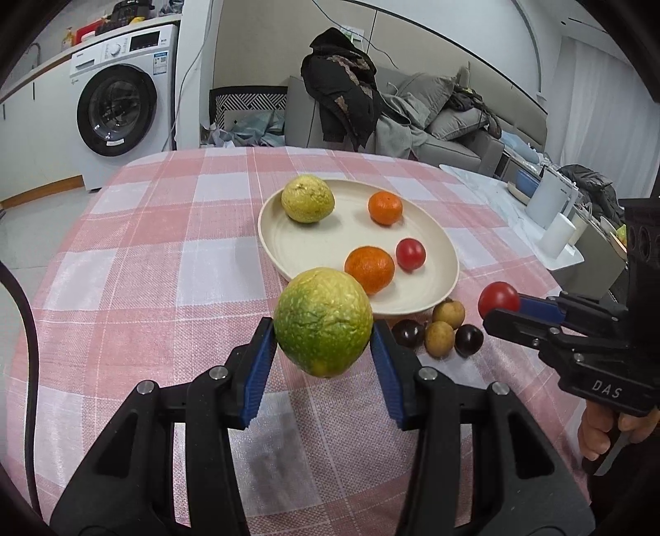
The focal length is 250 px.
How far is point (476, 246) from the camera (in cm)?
30.5
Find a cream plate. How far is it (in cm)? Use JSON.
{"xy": [296, 242], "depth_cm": 23.7}
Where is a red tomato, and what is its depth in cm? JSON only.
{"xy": [410, 254], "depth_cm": 22.1}
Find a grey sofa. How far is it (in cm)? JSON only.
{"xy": [447, 154], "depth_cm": 123.2}
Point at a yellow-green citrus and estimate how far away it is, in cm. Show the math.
Location: (308, 198)
Edge pixels: (286, 214), (328, 185)
Size in pixels = √((328 - 286)² + (214 - 185)²) = 51 px
True size ≈ 4.9 cm
Depth = focal length · true size / size in pixels = 250 · 4.9 / 51 = 24.0 cm
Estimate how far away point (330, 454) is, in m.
0.114
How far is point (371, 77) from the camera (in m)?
1.004
